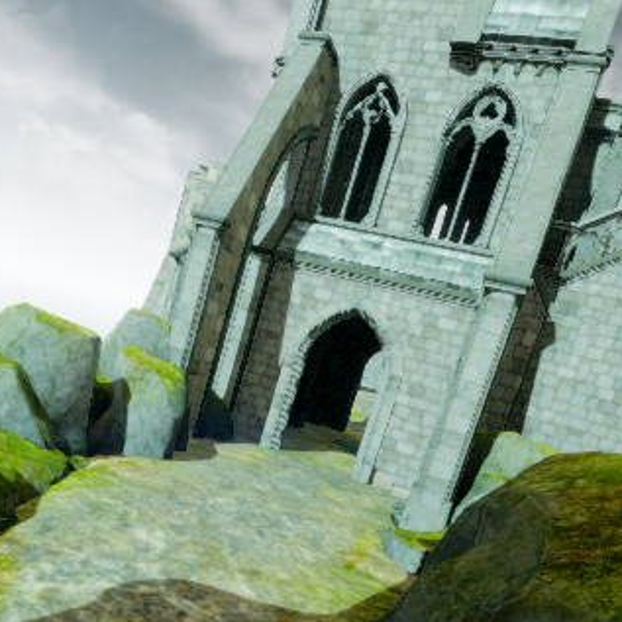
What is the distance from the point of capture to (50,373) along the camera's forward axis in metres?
11.4

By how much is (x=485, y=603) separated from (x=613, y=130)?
18.9 metres

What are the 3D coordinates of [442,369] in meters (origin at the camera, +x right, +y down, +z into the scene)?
(3.58, 1.78, 18.43)

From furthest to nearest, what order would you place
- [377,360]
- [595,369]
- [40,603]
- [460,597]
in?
1. [377,360]
2. [595,369]
3. [460,597]
4. [40,603]

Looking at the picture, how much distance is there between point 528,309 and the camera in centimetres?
1881

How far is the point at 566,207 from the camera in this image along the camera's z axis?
72.5ft

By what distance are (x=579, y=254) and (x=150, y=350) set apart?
45.0 feet

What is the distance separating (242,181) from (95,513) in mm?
10075

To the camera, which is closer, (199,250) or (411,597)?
(411,597)

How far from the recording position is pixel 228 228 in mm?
16264

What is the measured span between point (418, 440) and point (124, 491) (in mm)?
10097

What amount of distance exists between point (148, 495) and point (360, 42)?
1565 cm

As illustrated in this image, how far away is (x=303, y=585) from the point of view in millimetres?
8641

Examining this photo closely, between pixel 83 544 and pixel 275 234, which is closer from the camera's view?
pixel 83 544

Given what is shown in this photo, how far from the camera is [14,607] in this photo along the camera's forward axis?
18.2ft

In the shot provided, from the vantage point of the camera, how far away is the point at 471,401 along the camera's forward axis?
14.0 m

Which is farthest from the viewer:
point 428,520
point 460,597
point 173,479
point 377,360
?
point 377,360

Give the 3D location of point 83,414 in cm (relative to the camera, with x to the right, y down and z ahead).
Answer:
(-461, 208, 1208)

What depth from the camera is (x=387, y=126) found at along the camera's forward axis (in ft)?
88.8

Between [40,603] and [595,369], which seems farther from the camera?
[595,369]

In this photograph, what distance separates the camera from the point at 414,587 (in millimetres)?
7244

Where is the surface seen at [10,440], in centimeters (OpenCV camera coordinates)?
(-517, 219, 1000)

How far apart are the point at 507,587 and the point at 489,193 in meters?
25.0
